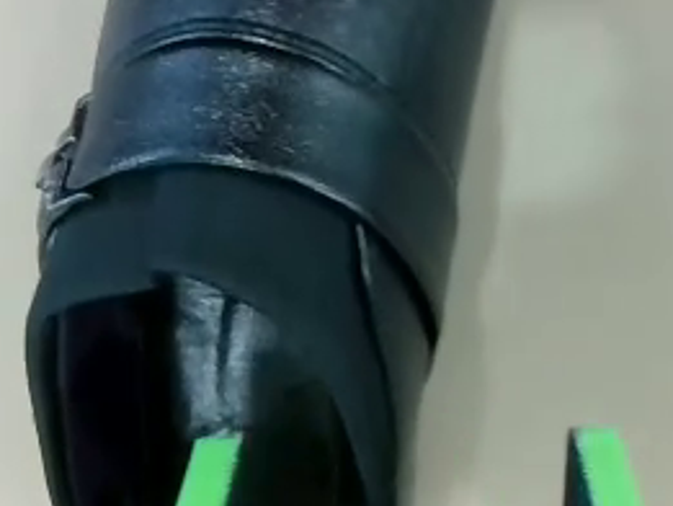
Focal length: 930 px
Operator: With the spot at 333,40 as zero, what's the depth of the spot at 501,344? [centimeters] Number only.
Robot: 7.8
Operator: Would the spot at 261,58 be more than 19 cm from the camera in this shot?
Robot: No.
Operator: Distance from the spot at 537,76 to the spot at 333,40? [centimeters] Number only.
Robot: 7.8
